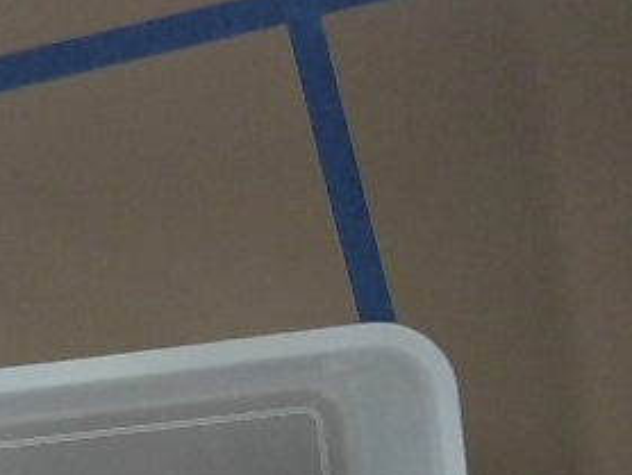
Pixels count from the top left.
**What distance separates the spot at (401, 357) from the camera? Reply in plain English.**
The spot at (401, 357) lies at roughly 20.1 cm from the camera.

**Measure how far the spot at (362, 121) and the spot at (10, 12) are from each other. Reply in plain English.**
From the spot at (362, 121) to the spot at (10, 12) it is 10.3 cm.

**Find out if the spot at (599, 248) is farther than 20 cm from the camera**
Yes

**What distance separates the spot at (599, 248) from the spot at (401, 357)? Reply in plain English.**
The real-world distance between the spot at (599, 248) and the spot at (401, 357) is approximately 12.2 cm.

